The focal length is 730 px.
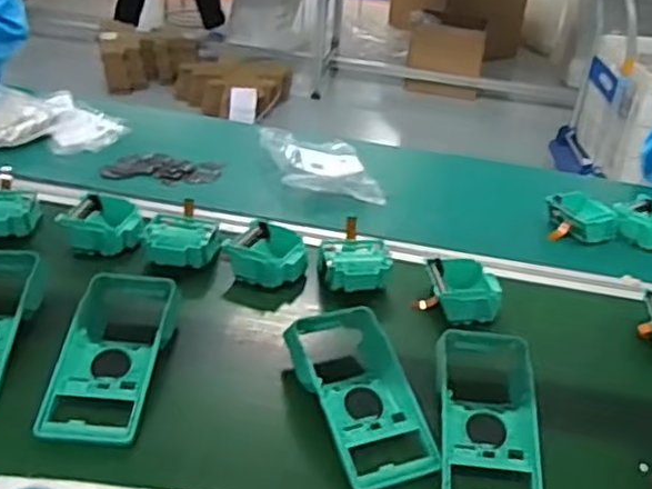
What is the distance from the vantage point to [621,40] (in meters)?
2.523

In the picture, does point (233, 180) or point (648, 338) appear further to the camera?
point (233, 180)

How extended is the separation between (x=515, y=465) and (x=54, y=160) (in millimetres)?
782

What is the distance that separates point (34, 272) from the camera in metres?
0.733

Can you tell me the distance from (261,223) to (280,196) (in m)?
0.154

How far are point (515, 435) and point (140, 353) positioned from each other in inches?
13.64

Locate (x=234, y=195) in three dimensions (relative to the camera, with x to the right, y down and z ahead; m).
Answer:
(-0.127, -0.069, 1.024)

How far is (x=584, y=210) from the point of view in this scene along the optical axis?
3.201 ft

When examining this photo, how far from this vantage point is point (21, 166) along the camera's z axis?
104.1 cm

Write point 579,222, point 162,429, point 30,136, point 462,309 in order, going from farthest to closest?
point 30,136
point 579,222
point 462,309
point 162,429

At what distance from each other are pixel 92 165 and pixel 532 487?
29.70 inches

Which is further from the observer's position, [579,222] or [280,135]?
[280,135]

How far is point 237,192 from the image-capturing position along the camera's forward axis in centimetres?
102.7

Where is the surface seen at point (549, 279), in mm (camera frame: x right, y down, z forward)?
(269, 42, 863)

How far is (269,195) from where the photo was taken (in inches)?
40.56

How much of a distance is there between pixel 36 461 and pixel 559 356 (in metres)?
0.514

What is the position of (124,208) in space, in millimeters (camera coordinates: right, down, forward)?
(-248, -45, 911)

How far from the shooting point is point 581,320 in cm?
80.2

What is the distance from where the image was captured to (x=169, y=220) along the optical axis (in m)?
0.875

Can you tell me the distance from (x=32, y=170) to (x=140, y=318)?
38.6cm

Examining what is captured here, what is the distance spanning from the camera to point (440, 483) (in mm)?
585

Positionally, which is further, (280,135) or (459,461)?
(280,135)

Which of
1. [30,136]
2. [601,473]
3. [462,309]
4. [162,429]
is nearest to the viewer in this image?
[601,473]
